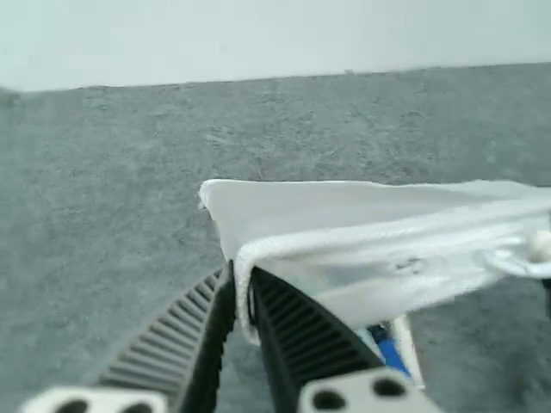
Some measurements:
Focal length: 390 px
Relative to the camera, the spot at (506, 344) sits at a depth of 0.24 m.
The spot at (203, 353) has a depth from the camera of 0.09 m.
The camera depth at the spot at (135, 108) is 0.42 m.
The distance from the spot at (135, 108) to the spot at (49, 273) is 0.20 m.
The real-world distance between the spot at (506, 344) and the spot at (191, 89) is approximately 0.38 m.
In this image, the depth of the spot at (49, 273) is roughly 0.29 m.
The spot at (191, 89) and the spot at (116, 156) differ in depth, and the closer of them is the spot at (116, 156).
Along the camera's viewing axis, the spot at (311, 401) is 0.07 m out.
